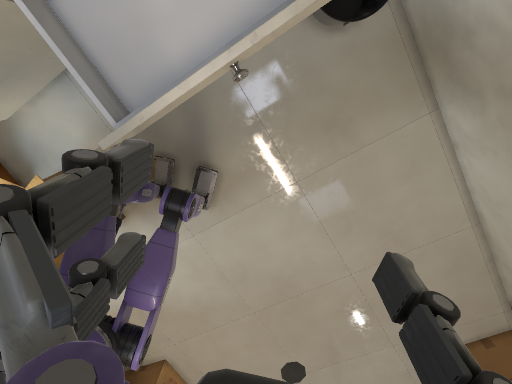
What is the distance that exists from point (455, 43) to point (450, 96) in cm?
22.4

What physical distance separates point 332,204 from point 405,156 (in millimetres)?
370

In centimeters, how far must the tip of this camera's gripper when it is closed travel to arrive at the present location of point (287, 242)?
129.5

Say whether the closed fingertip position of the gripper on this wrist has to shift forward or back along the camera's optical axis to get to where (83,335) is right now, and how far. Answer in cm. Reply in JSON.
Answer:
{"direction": "back", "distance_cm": 4.0}

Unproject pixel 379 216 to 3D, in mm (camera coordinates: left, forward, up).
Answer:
(-583, 1321, -116)

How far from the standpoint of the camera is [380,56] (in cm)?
105.5

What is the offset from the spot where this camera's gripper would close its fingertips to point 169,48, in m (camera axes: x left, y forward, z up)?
(0.177, 0.405, 0.311)

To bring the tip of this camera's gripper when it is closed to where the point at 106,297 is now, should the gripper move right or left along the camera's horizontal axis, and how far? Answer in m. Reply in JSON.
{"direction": "left", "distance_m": 0.071}

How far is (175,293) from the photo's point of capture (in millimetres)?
1613

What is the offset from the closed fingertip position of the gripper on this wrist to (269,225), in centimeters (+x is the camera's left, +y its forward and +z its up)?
(-6.2, 123.3, -14.1)

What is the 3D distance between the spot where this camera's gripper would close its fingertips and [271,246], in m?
1.309

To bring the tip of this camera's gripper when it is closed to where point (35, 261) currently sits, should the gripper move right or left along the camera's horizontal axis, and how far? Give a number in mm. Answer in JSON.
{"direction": "left", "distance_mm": 50}

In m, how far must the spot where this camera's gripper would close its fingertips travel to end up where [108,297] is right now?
0.080

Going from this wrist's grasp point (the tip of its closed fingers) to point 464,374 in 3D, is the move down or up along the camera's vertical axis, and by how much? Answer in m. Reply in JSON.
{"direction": "down", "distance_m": 0.034}

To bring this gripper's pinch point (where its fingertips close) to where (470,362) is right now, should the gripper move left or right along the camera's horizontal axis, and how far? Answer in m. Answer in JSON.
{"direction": "right", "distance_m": 0.069}

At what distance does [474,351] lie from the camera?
1547 mm

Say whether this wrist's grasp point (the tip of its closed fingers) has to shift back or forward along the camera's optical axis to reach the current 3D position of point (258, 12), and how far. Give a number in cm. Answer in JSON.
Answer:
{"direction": "forward", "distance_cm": 36.9}

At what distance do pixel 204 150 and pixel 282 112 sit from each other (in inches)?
15.04

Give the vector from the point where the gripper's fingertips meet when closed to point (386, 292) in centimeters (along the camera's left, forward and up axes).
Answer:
(-6.1, -1.1, -2.6)

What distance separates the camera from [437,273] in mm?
1424
